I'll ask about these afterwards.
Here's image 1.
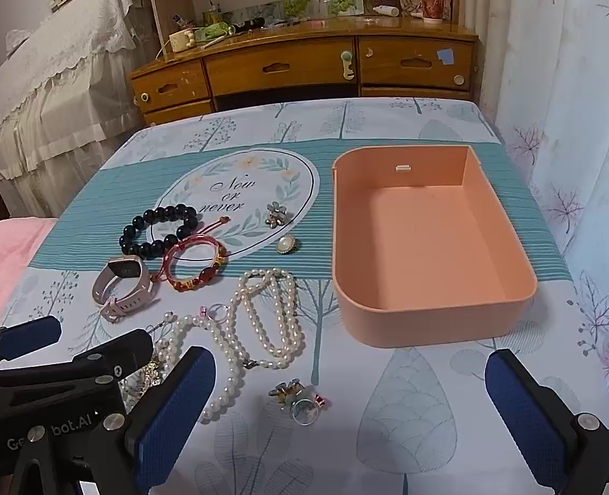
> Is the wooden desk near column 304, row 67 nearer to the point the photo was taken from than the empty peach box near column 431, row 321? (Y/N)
N
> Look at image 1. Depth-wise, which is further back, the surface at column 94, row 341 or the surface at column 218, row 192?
surface at column 218, row 192
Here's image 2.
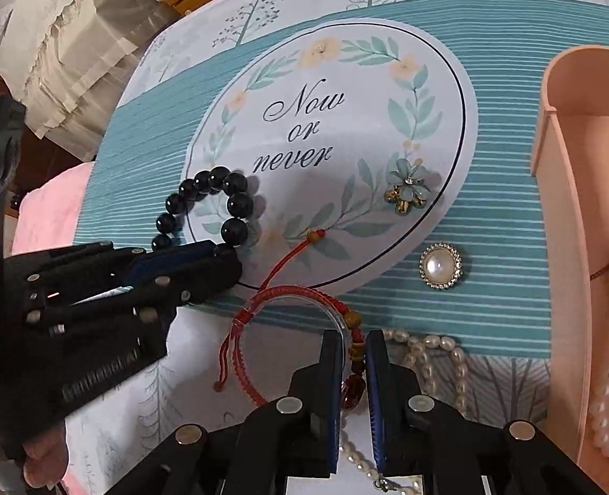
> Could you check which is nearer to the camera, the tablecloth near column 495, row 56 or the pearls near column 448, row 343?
pearls
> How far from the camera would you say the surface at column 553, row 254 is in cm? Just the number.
9.8
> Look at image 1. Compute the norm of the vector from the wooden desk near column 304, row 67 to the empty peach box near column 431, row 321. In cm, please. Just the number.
93.3
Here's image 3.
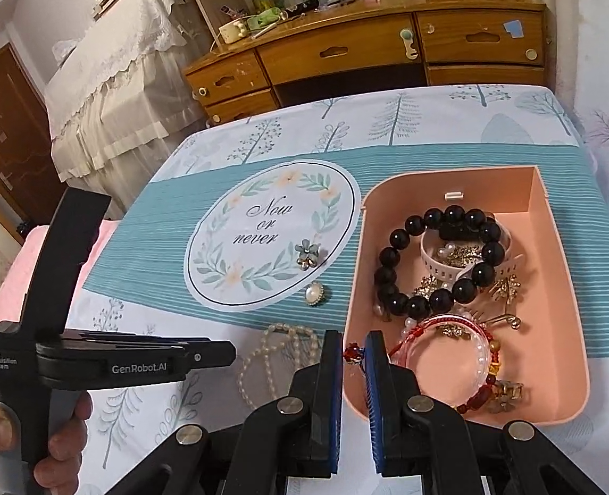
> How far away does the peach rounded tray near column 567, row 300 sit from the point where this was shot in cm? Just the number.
13.4
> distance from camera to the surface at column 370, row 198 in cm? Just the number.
23.2
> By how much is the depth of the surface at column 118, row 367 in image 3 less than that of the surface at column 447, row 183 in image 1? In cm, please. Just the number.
17.8
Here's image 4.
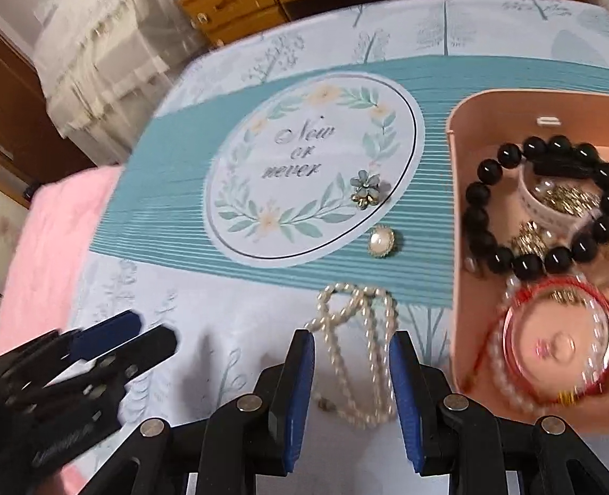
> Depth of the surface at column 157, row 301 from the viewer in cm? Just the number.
27.5
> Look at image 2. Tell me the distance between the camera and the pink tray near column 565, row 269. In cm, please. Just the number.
8.2
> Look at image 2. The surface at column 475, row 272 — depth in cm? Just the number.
12.2
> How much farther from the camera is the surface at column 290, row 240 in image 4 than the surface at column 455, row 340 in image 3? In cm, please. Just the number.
4.5
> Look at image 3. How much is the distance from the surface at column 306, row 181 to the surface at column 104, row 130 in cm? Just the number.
147.0
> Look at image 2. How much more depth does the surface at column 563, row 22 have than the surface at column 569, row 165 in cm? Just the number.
4.8
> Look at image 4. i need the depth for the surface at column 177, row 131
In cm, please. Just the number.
40.2
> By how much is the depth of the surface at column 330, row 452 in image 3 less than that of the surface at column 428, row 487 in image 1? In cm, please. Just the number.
7.0
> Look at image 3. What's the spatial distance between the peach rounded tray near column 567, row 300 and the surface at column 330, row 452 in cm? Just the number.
15.6
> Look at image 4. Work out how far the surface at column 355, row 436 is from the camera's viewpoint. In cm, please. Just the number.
15.5
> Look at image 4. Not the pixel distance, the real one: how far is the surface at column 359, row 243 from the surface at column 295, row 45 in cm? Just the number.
31.0
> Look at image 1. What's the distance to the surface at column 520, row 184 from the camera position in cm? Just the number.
29.9
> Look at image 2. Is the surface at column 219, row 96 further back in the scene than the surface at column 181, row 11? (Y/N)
N
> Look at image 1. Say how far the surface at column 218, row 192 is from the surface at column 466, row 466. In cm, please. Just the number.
35.3
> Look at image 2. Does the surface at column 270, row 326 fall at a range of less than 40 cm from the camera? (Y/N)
Y
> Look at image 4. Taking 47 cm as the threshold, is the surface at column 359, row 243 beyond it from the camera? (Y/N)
N
